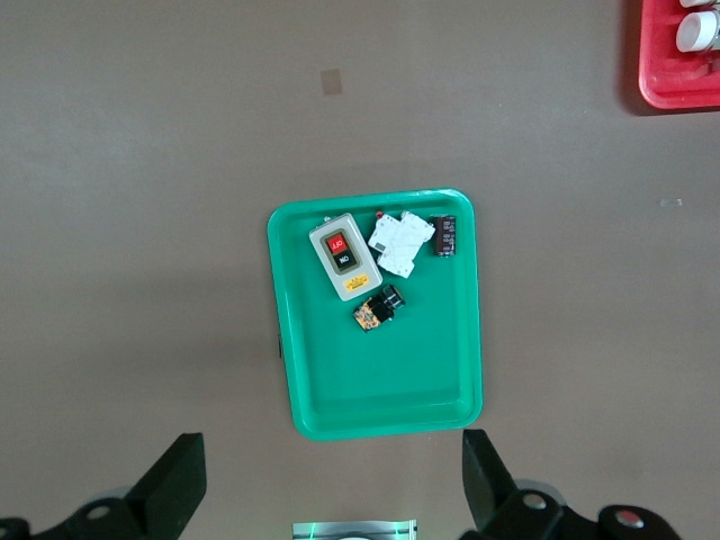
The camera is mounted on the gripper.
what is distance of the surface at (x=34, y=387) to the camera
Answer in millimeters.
approximately 622 mm

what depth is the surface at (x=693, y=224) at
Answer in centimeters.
approximately 58.7 cm

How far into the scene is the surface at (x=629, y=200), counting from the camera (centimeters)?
approximately 57.9 cm

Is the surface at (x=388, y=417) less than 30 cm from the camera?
no

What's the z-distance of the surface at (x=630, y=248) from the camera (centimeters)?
approximately 59.2 cm

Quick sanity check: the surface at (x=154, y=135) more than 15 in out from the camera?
yes

